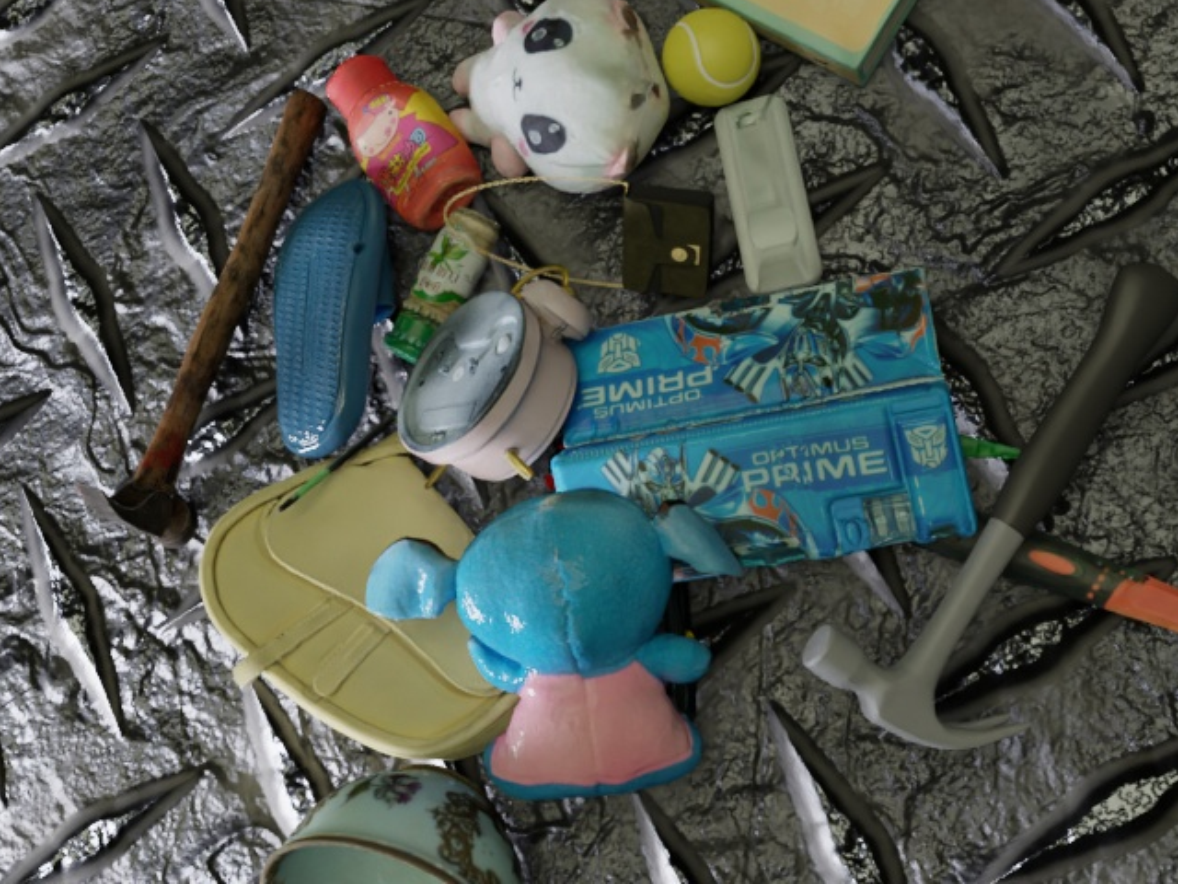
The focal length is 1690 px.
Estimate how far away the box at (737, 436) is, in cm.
102.2
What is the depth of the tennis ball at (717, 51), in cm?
112.4
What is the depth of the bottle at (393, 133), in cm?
118.4
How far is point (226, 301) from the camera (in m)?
1.15
